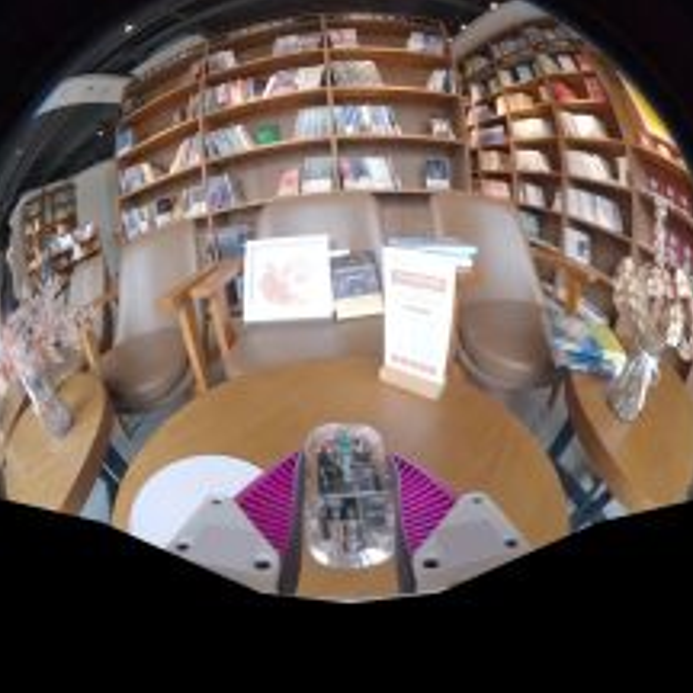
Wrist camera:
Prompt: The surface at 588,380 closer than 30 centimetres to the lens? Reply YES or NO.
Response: NO

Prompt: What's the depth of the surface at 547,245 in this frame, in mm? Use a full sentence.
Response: From the lens, the surface at 547,245 is about 2115 millimetres away.

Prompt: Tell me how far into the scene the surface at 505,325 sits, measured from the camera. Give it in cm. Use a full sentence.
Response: Measured from the camera, the surface at 505,325 is 80.9 centimetres away.

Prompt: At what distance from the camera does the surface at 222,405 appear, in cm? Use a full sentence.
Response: The surface at 222,405 sits 43.6 centimetres from the camera.

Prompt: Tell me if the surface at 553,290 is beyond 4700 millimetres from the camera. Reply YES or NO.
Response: NO

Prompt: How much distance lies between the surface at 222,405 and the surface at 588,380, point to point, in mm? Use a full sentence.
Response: The distance from the surface at 222,405 to the surface at 588,380 is 703 millimetres.

